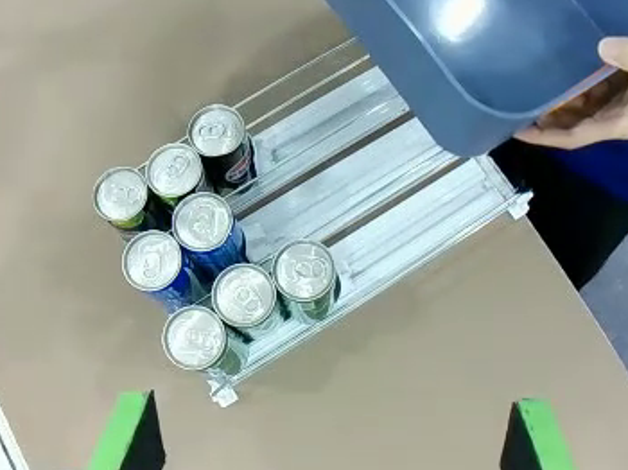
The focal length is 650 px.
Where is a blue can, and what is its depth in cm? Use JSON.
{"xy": [207, 228], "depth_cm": 53.2}
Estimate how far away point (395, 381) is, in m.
0.63
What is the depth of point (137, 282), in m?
0.52
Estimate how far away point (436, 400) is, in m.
0.62
